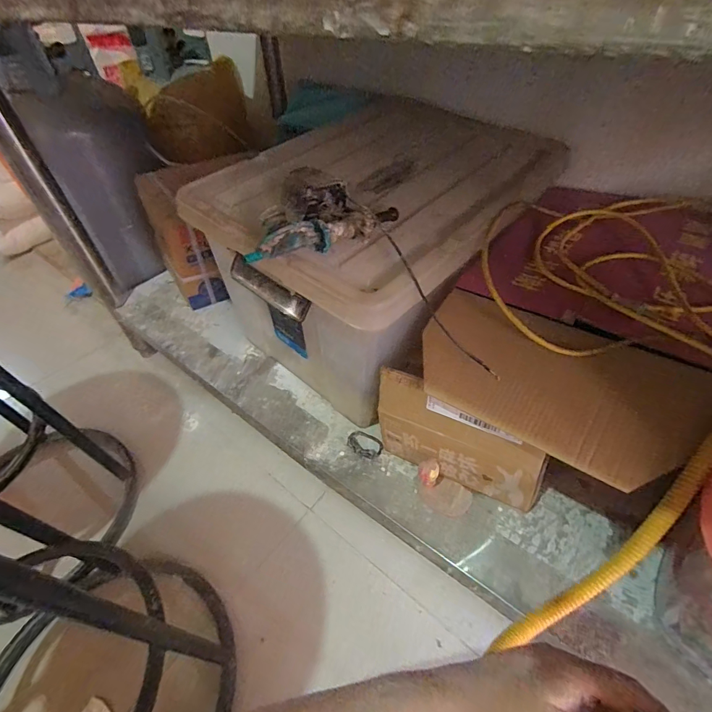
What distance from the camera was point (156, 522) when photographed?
2.469 feet

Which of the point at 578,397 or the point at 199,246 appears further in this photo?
the point at 199,246

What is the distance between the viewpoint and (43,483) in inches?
31.67

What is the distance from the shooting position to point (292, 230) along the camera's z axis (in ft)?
1.43

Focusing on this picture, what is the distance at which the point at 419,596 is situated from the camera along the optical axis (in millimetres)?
649

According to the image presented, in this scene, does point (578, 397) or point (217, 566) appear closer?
point (578, 397)

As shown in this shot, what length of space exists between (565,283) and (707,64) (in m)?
0.43

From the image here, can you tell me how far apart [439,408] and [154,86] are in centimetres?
119.9

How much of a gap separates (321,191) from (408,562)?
623mm

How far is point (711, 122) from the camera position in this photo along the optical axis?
2.096ft

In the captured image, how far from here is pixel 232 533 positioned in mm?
744

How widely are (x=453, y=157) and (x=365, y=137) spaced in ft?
0.58

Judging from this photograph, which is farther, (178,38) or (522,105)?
(178,38)

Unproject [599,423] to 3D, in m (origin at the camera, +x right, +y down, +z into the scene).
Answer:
(0.271, 0.075, 0.432)

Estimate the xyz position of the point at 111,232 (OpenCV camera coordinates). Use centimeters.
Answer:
(-61.6, -31.1, 97.5)

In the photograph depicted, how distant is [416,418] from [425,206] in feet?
1.06

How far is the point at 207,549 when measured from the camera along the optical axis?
2.374 feet

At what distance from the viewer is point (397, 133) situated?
0.76m

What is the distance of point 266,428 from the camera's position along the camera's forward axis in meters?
0.71

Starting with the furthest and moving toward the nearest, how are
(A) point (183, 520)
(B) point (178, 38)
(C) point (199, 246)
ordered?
1. (B) point (178, 38)
2. (C) point (199, 246)
3. (A) point (183, 520)

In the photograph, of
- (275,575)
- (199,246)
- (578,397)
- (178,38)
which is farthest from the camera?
(178,38)

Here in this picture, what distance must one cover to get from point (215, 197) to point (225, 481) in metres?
0.56

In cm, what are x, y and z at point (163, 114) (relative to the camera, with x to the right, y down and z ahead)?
(-50.4, -63.2, 101.4)
